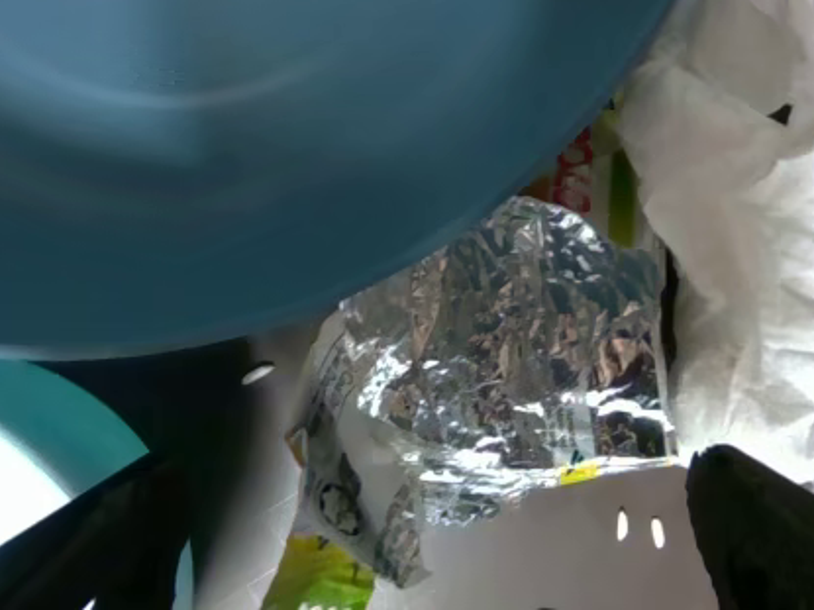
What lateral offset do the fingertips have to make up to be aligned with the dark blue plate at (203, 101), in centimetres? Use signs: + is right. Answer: -4.9
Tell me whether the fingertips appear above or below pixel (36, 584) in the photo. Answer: above
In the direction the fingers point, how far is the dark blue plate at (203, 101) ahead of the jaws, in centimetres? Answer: 6.4
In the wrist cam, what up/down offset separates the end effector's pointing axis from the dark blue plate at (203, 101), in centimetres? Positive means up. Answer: 4.3
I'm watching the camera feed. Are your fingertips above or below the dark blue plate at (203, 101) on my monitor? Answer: below
